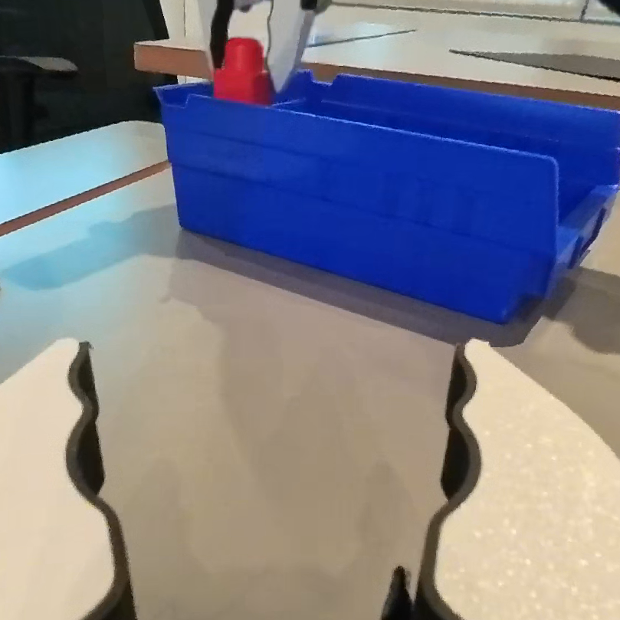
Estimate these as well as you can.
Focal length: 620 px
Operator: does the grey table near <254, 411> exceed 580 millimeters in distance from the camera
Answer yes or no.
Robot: No
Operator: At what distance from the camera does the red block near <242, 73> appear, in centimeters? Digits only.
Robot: 44.1
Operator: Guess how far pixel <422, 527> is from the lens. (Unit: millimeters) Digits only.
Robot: 227
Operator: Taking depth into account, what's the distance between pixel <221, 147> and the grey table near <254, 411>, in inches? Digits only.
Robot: 8.9
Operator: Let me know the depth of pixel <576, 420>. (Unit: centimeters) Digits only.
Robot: 10.2
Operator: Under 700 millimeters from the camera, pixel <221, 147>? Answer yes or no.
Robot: Yes
